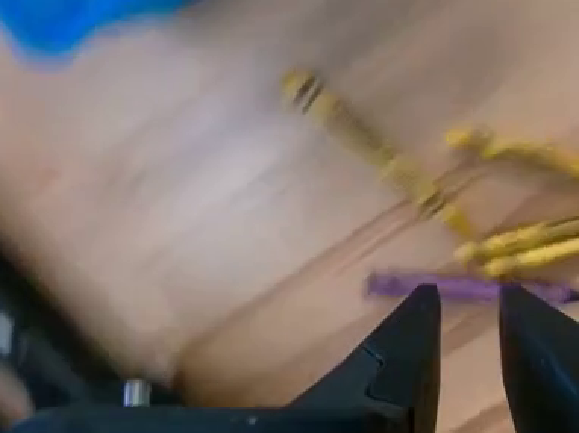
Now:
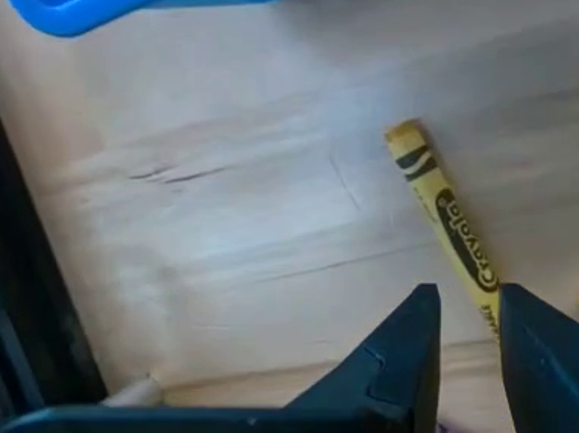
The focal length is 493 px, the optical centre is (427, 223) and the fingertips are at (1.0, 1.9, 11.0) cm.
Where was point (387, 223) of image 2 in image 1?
[301, 148]
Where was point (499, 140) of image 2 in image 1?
[358, 59]
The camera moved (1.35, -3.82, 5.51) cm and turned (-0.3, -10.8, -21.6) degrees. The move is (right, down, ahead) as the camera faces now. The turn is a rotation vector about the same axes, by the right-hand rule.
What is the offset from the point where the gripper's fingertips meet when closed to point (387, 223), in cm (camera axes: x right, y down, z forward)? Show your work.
Match in image 1: (301, 148)
Lens distortion: small
Corrected for the turn = (301, 148) rotated by (0.3, 10.8, 21.6) degrees = (430, 124)
Disparity in y = 124 - 223 = -99 px
Pixels from centre = 124 - 223 = -99 px
Depth = (focal length · move down - pixels from centre · move ahead) / disparity = (493 · (-3.82) - (-99) · 5.51) / (-99) = (-1883.26 - (-545.49)) / (-99) = -1337.77 / (-99) = 13.5 cm
Right of the camera = (x - centre x) · depth / focal length = (387 - 427) · 13.5 / 493 = -1.1 cm
Down from the camera = (y - centre y) · depth / focal length = (223 - 223) · 13.5 / 493 = 0.0 cm
From the fingertips = (right, down, depth) - fingertips = (-1.1, 0.0, 13.5) - (1.0, 1.9, 11.0) = (-2.1, -1.9, 2.5) cm
Between the fingers? no
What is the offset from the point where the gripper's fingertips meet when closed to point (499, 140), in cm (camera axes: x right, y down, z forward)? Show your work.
Match in image 1: (358, 59)
Lens distortion: small
Corrected for the turn = (358, 59) rotated by (0.3, 10.8, 21.6) degrees = (515, 59)
Disparity in y = 59 - 140 = -81 px
Pixels from centre = 59 - 223 = -164 px
Depth = (focal length · move down - pixels from centre · move ahead) / disparity = (493 · (-3.82) - (-164) · 5.51) / (-81) = (-1883.26 - (-903.64)) / (-81) = -979.62 / (-81) = 12.1 cm
Right of the camera = (x - centre x) · depth / focal length = (499 - 427) · 12.1 / 493 = 1.8 cm
Down from the camera = (y - centre y) · depth / focal length = (140 - 223) · 12.1 / 493 = -2.0 cm
From the fingertips = (right, down, depth) - fingertips = (1.8, -2.0, 12.1) - (1.0, 1.9, 11.0) = (0.8, -3.9, 1.1) cm
Between the fingers? no
